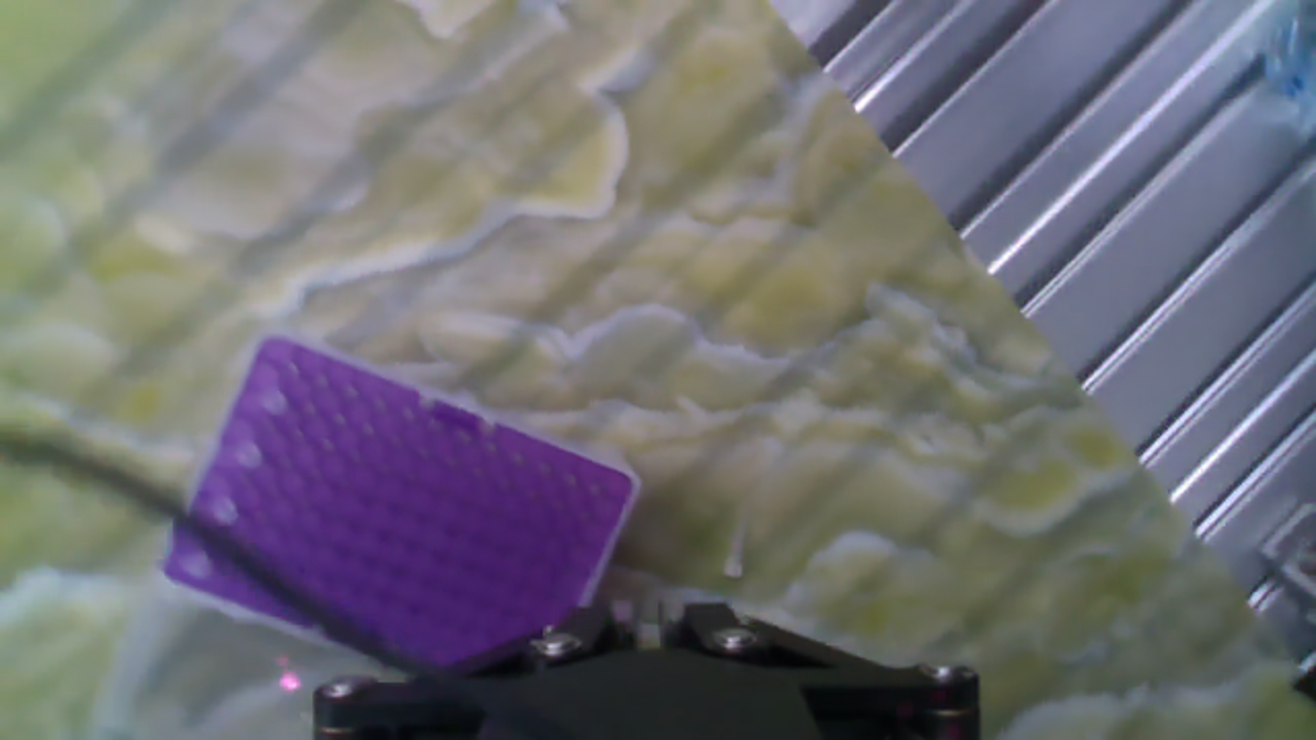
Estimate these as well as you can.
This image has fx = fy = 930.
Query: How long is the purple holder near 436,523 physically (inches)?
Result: 4.7 inches
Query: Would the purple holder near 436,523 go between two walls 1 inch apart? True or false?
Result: false
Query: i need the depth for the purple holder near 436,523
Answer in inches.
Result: 11.2 inches
